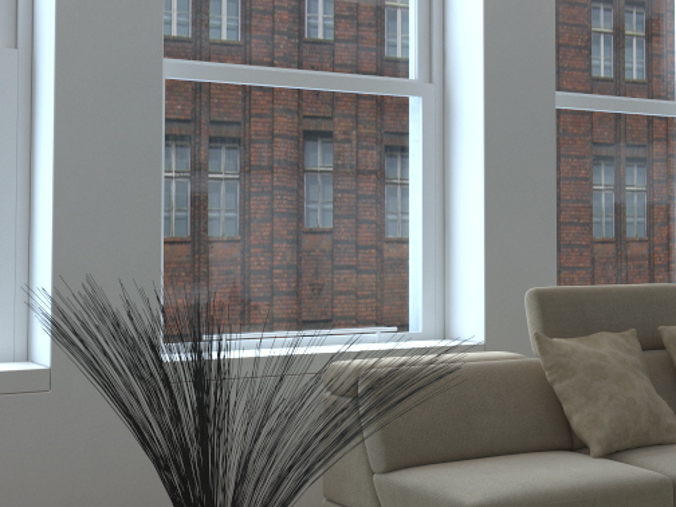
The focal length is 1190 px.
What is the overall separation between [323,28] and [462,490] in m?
2.42

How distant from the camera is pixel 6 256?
4.57m

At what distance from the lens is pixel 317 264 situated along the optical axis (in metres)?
5.16

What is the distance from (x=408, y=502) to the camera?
371 cm

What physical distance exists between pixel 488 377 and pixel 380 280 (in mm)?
1238

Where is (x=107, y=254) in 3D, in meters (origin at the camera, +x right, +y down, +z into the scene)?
(-0.83, 0.00, 4.41)

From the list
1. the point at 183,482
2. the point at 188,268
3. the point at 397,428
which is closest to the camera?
the point at 183,482

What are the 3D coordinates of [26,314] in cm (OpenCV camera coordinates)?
(-116, 22, 461)

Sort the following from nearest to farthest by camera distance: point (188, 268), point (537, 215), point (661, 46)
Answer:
point (188, 268), point (537, 215), point (661, 46)

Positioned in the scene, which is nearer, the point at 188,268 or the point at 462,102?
the point at 188,268

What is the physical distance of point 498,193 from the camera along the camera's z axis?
204 inches

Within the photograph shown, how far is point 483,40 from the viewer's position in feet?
16.9

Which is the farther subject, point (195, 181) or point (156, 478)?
point (195, 181)

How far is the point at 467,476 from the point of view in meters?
3.68

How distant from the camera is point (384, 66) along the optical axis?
5347 mm

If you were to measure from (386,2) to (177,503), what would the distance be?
2.77m

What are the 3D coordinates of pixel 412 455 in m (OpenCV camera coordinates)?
(0.24, 0.65, 3.89)

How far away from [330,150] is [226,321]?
2.84 feet

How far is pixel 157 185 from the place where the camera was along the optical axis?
4.49m

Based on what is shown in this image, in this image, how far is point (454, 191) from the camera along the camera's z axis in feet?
17.6

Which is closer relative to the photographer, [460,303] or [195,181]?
[195,181]

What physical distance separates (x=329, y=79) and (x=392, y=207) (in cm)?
64

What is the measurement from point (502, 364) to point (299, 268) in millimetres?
1211
